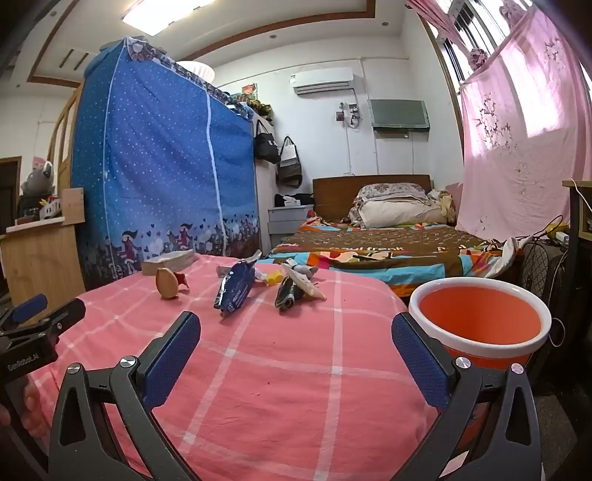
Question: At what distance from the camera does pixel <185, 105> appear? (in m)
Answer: approximately 1.067 meters

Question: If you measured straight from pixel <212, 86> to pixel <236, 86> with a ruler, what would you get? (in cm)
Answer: approximately 190.4 centimeters

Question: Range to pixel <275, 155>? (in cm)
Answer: approximately 218.3 centimeters

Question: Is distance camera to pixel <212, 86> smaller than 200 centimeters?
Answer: yes

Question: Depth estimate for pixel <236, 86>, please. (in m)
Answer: approximately 2.743 meters

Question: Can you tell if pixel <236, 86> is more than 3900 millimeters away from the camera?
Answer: no

